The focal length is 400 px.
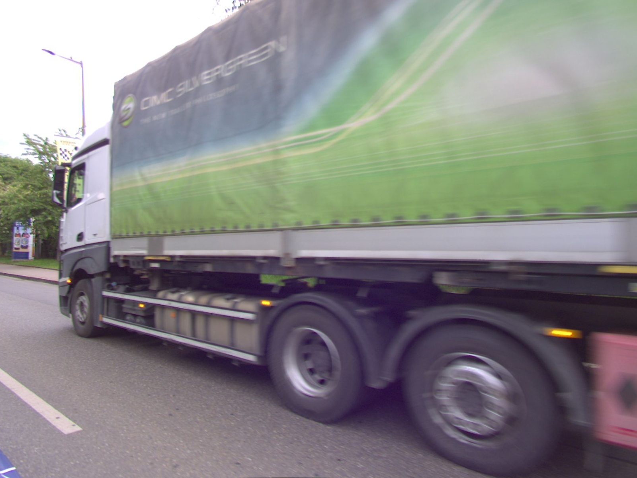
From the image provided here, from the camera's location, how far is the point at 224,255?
13.5 feet

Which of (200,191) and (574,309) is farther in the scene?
(200,191)

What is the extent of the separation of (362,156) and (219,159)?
172cm

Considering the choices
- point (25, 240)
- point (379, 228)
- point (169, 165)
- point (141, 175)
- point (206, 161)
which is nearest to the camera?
point (379, 228)

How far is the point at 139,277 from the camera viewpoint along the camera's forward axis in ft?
17.7

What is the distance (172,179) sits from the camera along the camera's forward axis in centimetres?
469

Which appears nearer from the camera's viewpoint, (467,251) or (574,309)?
(467,251)

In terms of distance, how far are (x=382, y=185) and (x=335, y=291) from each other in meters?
3.09

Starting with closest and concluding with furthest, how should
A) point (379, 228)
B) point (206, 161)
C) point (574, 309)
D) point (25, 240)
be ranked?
point (379, 228) < point (574, 309) < point (206, 161) < point (25, 240)

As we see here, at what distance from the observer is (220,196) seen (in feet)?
13.7

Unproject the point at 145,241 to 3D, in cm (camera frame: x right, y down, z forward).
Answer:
(-239, 4, 534)

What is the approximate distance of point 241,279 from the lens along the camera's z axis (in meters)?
5.14

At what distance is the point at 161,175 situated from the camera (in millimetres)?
4805

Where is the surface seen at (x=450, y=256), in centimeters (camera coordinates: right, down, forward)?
(89, 11, 274)

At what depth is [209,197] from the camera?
14.0ft

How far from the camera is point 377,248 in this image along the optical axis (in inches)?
122

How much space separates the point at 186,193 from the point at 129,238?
160 cm

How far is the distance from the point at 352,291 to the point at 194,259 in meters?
2.05

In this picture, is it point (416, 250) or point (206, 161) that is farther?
point (206, 161)

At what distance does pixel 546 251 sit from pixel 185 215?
3614 mm

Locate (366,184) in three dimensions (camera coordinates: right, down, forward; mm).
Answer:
(377, -419, 3160)

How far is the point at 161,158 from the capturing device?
481 centimetres

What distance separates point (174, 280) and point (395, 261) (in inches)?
169
